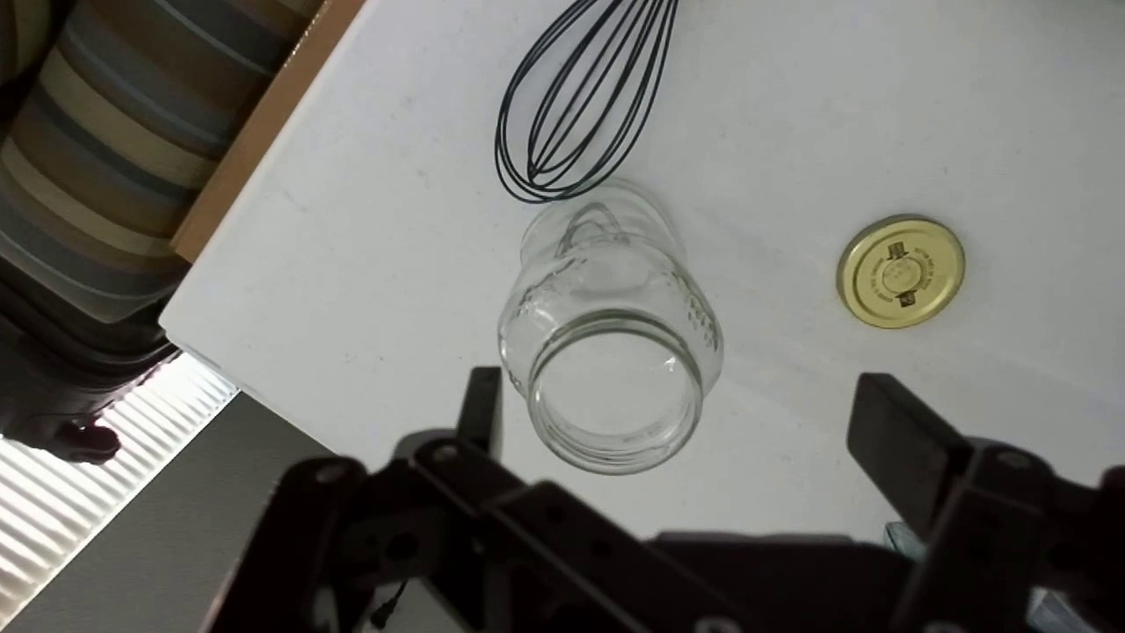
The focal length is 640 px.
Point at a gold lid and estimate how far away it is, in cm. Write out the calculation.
Location: (902, 272)
Opposite edges: (837, 271), (963, 271)
Apparent size = 963 − 837 = 126 px
Actual size ≈ 6.8 cm
Depth = focal length × actual size ÷ apparent size = 640 × 6.8 ÷ 126 = 34.5 cm
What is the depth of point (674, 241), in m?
0.365
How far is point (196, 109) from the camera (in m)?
0.406
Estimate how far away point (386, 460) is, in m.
0.445
